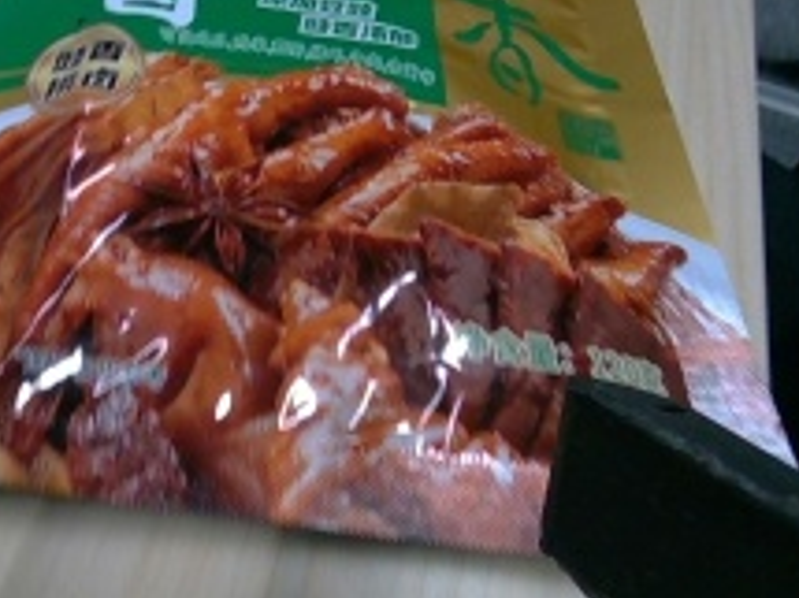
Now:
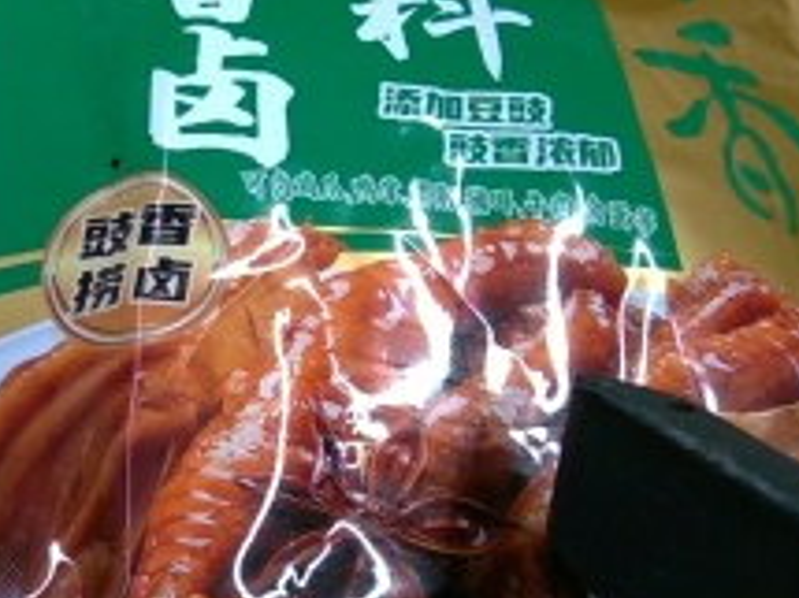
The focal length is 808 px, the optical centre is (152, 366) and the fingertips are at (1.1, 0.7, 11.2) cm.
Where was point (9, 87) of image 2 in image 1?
out of view
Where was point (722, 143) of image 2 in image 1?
[492, 49]
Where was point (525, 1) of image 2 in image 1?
out of view
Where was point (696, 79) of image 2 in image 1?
[486, 11]
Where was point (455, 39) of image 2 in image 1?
out of view
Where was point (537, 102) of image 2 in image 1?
[367, 5]
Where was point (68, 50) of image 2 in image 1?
out of view
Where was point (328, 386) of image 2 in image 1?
[200, 140]
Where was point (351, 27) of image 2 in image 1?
out of view
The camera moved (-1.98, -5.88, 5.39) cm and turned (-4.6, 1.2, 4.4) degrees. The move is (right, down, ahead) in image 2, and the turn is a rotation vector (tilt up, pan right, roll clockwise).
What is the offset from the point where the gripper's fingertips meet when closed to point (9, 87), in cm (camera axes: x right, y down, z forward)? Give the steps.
Match in image 1: out of view, so can't triangulate
Depth: about 12.2 cm
Right of the camera = (x - centre x) * depth / focal length = (9 - 152) * 12.2 / 808 = -2.2 cm
Down from the camera = (y - centre y) * depth / focal length = (87 - 366) * 12.2 / 808 = -4.2 cm
Offset = (right, down, depth) - fingertips = (-2.2, -4.2, 12.2) - (1.1, 0.7, 11.2) = (-3.3, -4.9, 1.0) cm
Would closing now pinch that exact spot? no
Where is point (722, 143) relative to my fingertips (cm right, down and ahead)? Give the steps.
Match in image 1: (492, 49)
Lens distortion: small
Corrected for the turn = (492, 49) rotated by (4.6, -1.2, -4.4) degrees = (456, -51)
Shift in x = 456 - 722 = -266 px
Pixels from centre = 456 - 152 = 304 px
Depth = (focal length * move right - pixels from centre * move ahead) / shift = (808 * (-1.98) - 304 * 5.39) / (-266) = (-1599.84 - 1638.56) / (-266) = -3238.4 / (-266) = 12.2 cm
Right of the camera = (x - centre x) * depth / focal length = (722 - 152) * 12.2 / 808 = 8.6 cm
Down from the camera = (y - centre y) * depth / focal length = (143 - 366) * 12.2 / 808 = -3.4 cm
Offset = (right, down, depth) - fingertips = (8.6, -3.4, 12.2) - (1.1, 0.7, 11.2) = (7.5, -4.1, 1.0) cm
Would closing now pinch that exact spot? no
